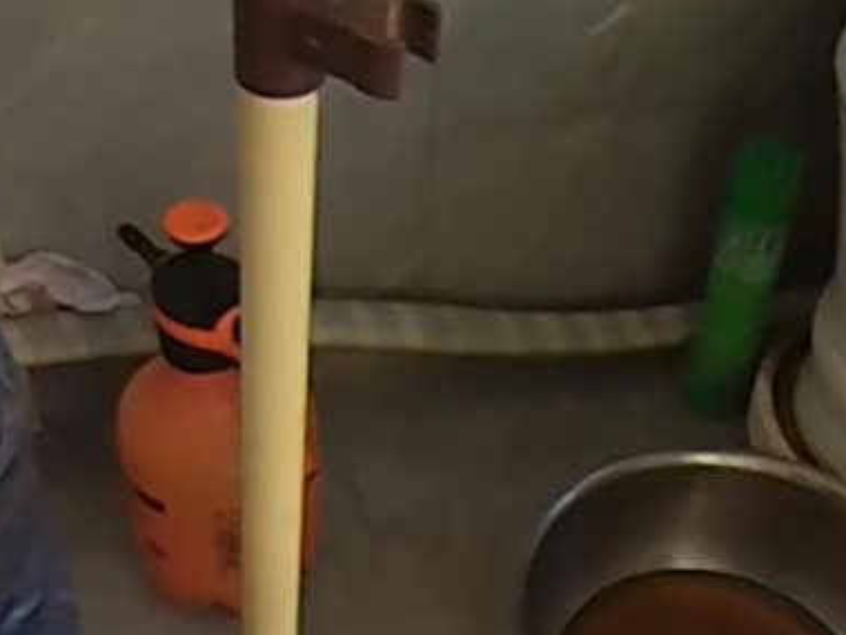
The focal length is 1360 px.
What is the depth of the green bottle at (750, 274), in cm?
122.7
